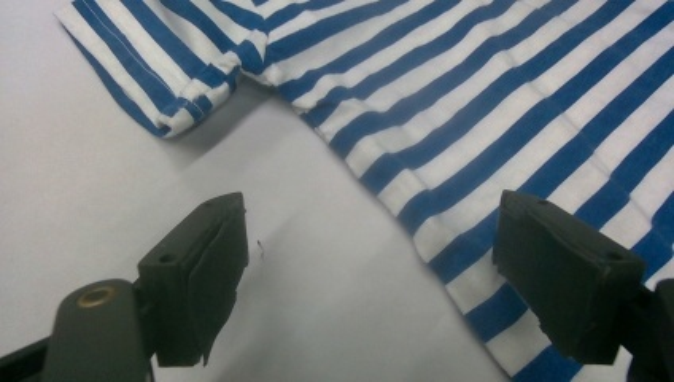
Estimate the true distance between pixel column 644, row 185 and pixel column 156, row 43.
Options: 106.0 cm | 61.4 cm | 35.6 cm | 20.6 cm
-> 20.6 cm
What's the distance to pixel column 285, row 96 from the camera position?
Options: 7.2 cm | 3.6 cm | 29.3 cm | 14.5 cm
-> 14.5 cm
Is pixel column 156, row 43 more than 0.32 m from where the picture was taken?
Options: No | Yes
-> No
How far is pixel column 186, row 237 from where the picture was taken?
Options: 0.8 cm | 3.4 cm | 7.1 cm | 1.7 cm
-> 7.1 cm
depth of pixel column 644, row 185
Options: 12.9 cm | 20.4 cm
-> 12.9 cm
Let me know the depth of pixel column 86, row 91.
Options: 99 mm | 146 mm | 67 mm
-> 146 mm
